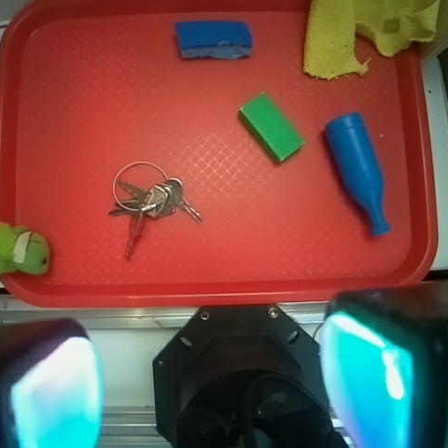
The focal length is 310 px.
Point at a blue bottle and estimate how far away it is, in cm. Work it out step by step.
Location: (357, 167)
Edges: (342, 183), (380, 168)
Span in pixels = sqrt((380 - 342)^2 + (183 - 168)^2) = 41 px
Actual span: about 3.6 cm
Distance = focal length * actual span / span in pixels = 310 * 3.6 / 41 = 27.2 cm
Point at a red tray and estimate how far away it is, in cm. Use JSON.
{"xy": [71, 113], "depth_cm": 31.0}
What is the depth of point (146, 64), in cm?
31.4
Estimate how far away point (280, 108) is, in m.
0.313
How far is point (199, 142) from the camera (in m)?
0.310
